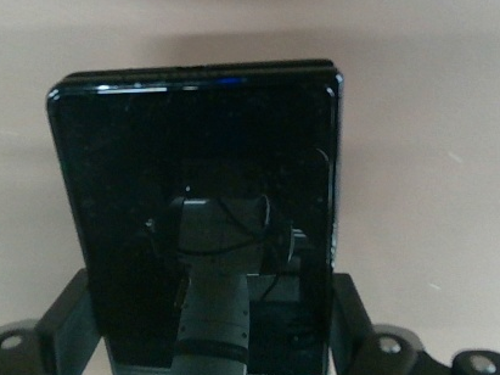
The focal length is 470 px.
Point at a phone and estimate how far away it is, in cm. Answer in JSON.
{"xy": [200, 168], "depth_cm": 12.0}
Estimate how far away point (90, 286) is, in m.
0.14
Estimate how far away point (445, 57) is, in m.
0.19
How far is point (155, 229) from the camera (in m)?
0.13
